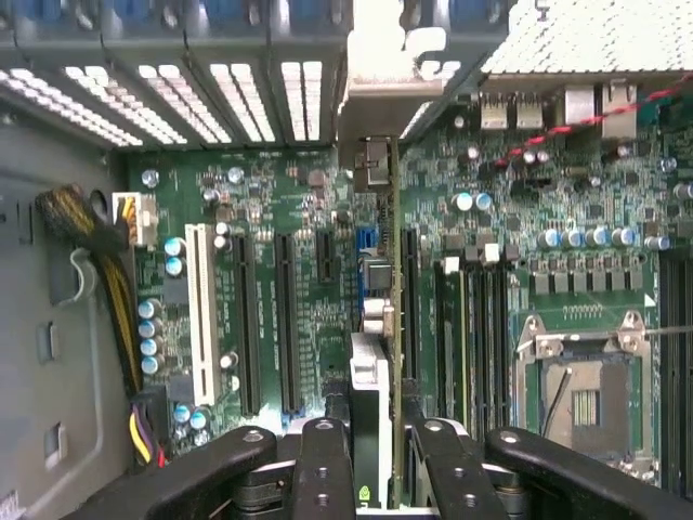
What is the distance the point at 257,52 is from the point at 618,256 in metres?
0.213

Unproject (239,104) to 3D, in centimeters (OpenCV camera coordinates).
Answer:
(-3.8, -5.7, 15.2)

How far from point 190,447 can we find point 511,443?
0.565ft

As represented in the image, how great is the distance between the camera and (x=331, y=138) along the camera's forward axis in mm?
203

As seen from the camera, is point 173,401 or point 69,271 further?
point 173,401

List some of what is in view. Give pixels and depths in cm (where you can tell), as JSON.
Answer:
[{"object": "processor socket", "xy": [586, 401], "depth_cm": 22.8}, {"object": "silver end bracket", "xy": [373, 103]}, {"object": "motherboard", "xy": [270, 195], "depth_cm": 21.5}, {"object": "gpu", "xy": [381, 325]}]

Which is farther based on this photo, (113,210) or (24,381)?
(113,210)

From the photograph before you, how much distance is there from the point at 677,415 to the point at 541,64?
0.202 m

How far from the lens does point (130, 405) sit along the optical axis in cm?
19.3

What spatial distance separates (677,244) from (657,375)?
0.072 m

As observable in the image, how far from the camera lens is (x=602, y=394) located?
0.228 meters

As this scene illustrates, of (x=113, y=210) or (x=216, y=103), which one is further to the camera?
(x=113, y=210)

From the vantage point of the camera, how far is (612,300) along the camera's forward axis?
8.97 inches

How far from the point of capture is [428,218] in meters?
0.221

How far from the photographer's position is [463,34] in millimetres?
110

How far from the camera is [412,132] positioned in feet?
0.657

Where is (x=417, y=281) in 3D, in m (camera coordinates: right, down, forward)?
(0.037, 0.008, 0.218)

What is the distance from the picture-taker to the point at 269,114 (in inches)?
6.45
